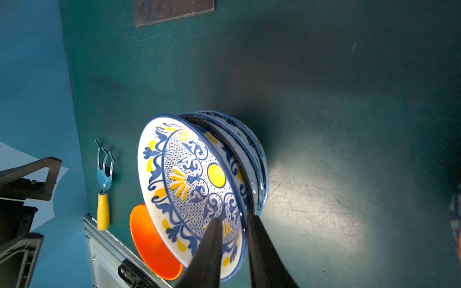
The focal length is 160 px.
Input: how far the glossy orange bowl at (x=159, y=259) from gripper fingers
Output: Around 0.245 meters
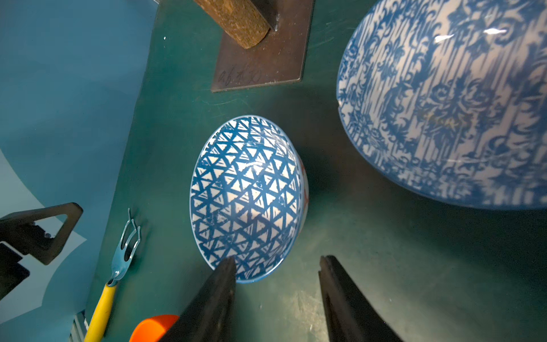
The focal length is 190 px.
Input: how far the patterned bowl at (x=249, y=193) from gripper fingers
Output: Around 0.103 meters
